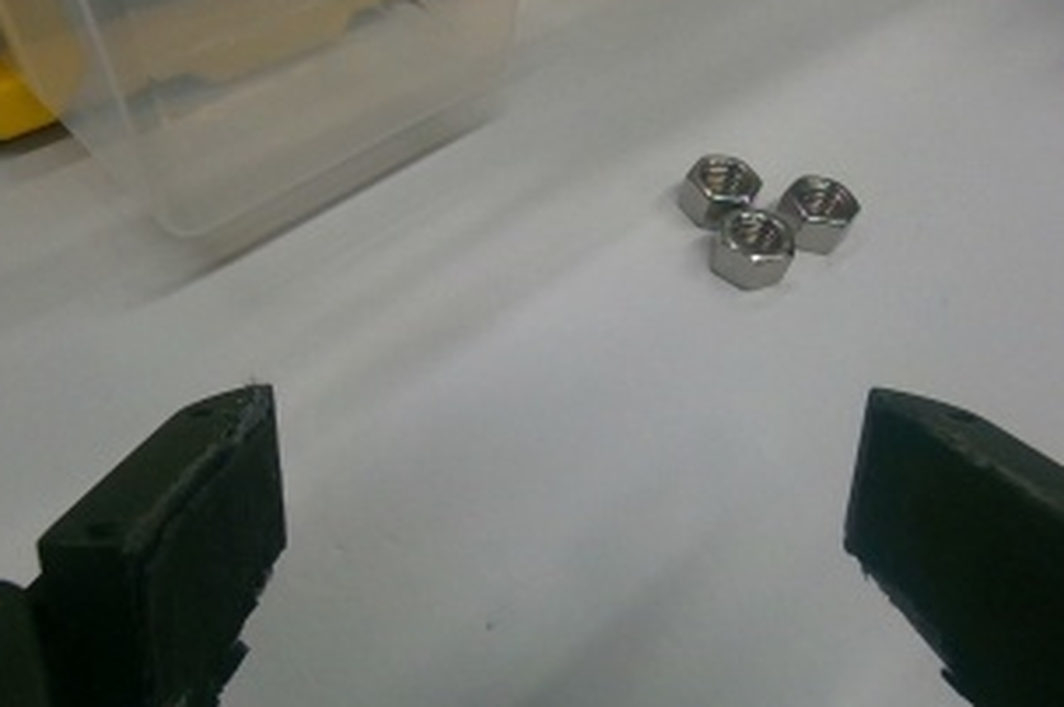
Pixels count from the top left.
[INFO] the hex nut at (764, 222) observed depth: 22.5 cm
[INFO] the hex nut at (764, 222) width estimate: 2.3 cm
